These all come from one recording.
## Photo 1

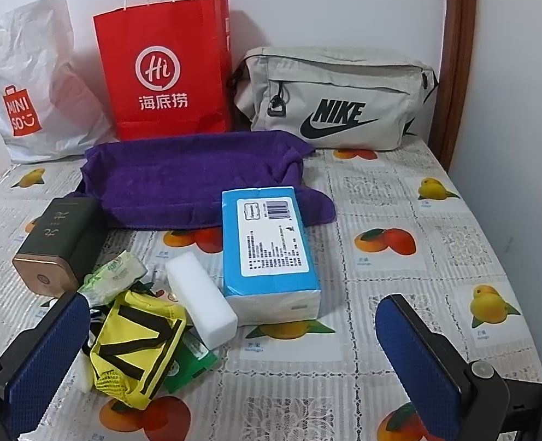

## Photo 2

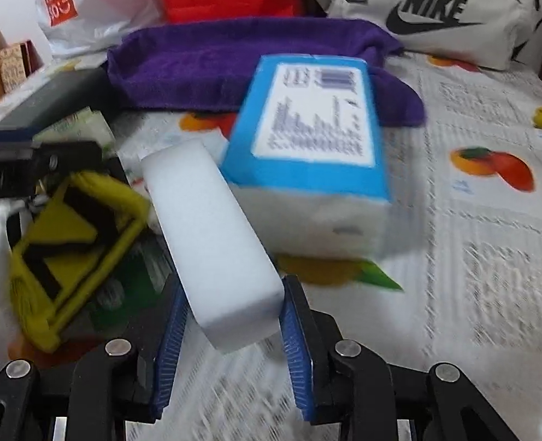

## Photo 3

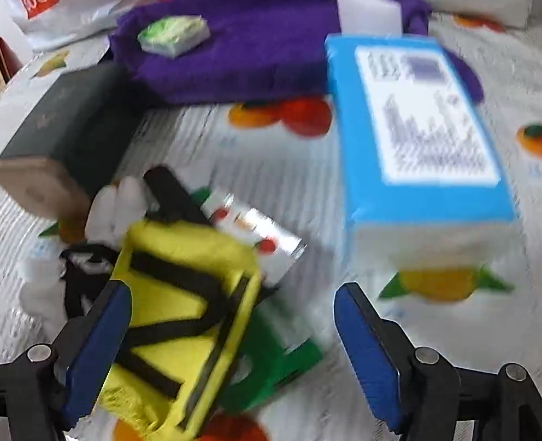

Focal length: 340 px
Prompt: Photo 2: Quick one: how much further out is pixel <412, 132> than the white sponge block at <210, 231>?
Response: around 0.162 m

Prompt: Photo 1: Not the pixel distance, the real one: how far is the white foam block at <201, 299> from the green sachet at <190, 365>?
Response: around 0.067 m

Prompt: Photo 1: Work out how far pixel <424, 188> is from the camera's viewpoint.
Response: around 0.520 m

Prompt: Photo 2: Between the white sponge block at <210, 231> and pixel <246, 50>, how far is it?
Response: around 0.376 m

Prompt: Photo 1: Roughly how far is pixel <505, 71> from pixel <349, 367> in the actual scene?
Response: around 0.586 m

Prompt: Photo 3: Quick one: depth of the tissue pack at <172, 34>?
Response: around 0.307 m

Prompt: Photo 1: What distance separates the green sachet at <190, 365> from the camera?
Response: around 0.280 m

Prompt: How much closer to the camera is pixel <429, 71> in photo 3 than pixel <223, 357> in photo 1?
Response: 0.117 m

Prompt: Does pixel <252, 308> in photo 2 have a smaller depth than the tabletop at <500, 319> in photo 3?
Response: yes

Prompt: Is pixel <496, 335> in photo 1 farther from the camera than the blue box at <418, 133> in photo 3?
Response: yes

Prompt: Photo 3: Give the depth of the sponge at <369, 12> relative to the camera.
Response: around 0.243 m

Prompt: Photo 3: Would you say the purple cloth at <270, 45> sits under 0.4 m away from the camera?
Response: yes

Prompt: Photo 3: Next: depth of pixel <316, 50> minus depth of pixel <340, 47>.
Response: around 0.094 m

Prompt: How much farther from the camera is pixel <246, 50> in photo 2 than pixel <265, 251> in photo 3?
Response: 0.239 m

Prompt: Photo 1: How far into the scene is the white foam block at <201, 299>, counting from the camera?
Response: around 0.273 m

